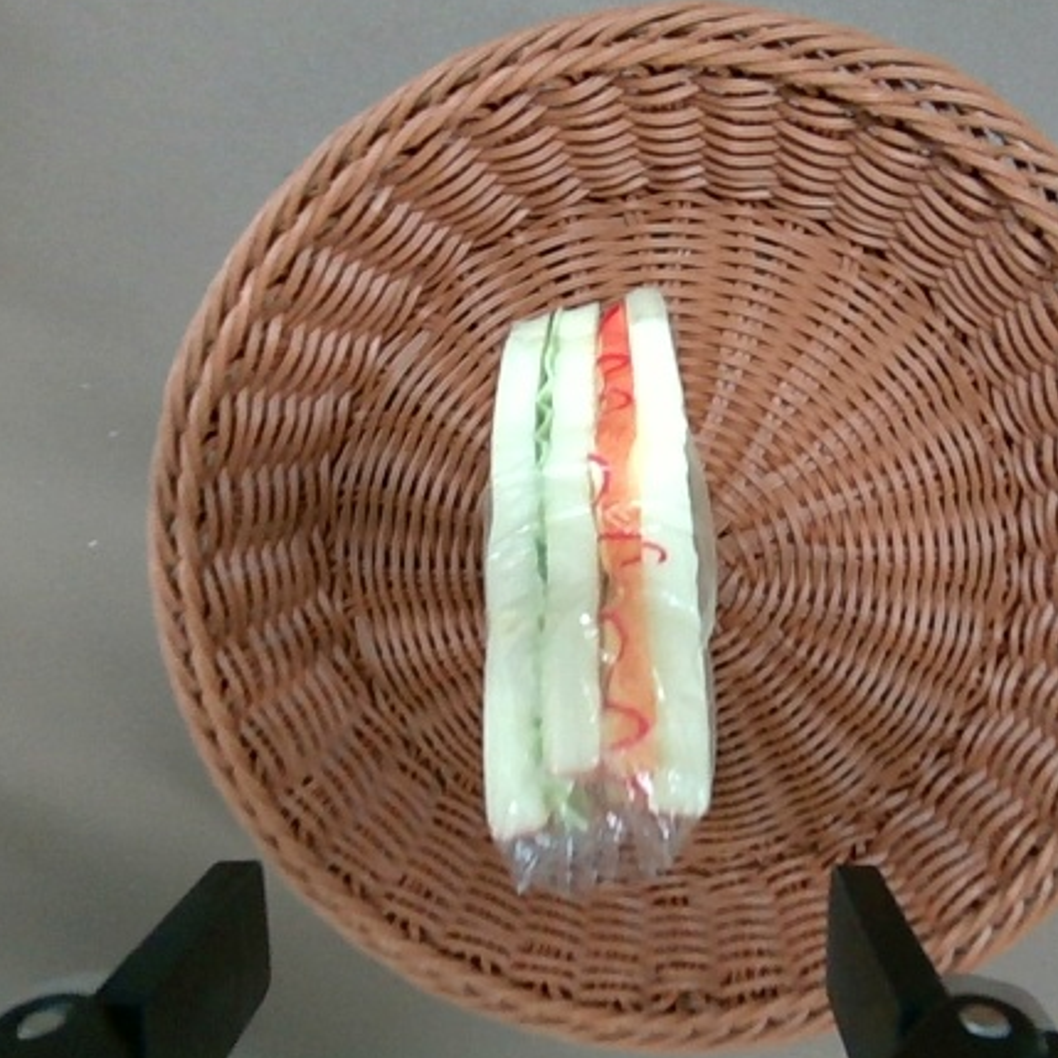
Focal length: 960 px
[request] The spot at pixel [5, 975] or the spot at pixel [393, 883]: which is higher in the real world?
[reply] The spot at pixel [393, 883].
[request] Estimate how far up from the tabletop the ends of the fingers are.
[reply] 16.2 centimetres.
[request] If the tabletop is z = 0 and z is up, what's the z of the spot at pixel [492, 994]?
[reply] 5.4 centimetres.
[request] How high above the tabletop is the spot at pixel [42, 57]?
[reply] 0.0 centimetres.
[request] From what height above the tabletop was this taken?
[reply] 31.0 centimetres.
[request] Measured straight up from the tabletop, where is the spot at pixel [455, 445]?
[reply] 1.6 centimetres.
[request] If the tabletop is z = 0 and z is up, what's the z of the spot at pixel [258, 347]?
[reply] 4.7 centimetres.
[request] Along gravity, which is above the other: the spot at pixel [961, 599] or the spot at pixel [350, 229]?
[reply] The spot at pixel [350, 229].
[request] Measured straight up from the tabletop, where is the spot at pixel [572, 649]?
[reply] 11.2 centimetres.
